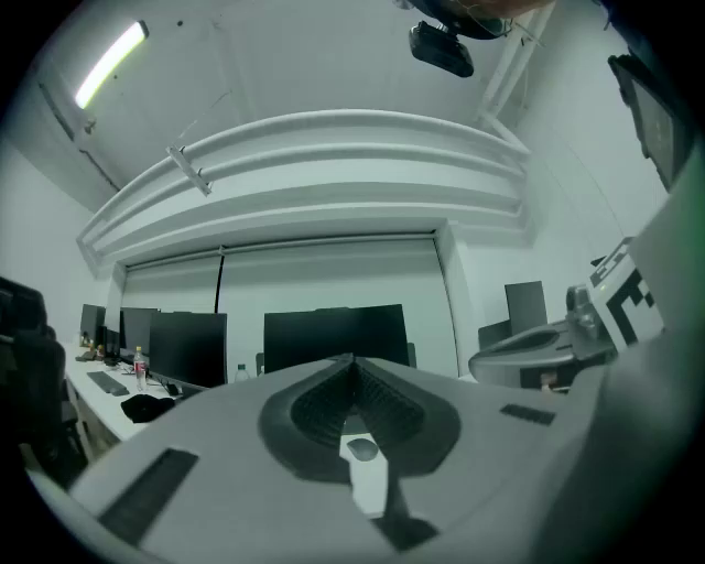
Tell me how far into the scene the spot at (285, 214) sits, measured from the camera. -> 1018 mm.
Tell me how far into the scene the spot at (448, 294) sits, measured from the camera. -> 1105 mm.
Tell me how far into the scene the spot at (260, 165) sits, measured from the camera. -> 759 mm.
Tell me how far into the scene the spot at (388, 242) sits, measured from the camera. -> 1222 mm.
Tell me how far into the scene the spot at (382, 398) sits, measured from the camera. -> 75 mm.
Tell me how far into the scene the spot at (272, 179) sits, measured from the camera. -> 982 mm.
